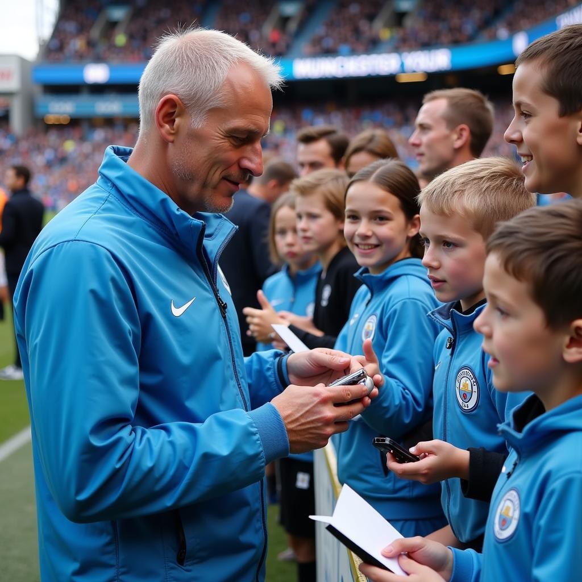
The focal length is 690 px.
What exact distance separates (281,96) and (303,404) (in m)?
36.3

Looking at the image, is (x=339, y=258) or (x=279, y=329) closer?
(x=279, y=329)

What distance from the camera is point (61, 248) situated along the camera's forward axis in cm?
160

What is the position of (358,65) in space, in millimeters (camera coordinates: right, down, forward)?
(3247, -10799, 33062)

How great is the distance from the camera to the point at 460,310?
7.23ft

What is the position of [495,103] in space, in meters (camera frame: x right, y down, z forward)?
(9.65, -8.84, 32.66)

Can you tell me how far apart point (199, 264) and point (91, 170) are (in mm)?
34299

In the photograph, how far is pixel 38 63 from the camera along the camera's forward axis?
129ft

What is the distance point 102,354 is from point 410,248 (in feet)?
5.45

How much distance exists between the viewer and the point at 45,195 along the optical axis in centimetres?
3338

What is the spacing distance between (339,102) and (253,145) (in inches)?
1415

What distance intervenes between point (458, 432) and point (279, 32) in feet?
126

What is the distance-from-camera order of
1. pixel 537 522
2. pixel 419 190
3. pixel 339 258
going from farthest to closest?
1. pixel 339 258
2. pixel 419 190
3. pixel 537 522

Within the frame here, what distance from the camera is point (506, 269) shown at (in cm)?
133

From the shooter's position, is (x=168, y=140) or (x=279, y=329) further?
(x=279, y=329)

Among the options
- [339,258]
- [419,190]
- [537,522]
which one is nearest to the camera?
[537,522]

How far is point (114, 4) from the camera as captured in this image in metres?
39.9

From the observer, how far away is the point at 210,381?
178cm

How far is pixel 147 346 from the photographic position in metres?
1.69

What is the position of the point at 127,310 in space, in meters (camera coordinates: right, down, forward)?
(-0.38, 0.04, 1.62)

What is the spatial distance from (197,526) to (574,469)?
941 mm

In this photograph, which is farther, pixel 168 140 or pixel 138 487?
pixel 168 140

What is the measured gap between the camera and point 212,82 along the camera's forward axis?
1821 millimetres
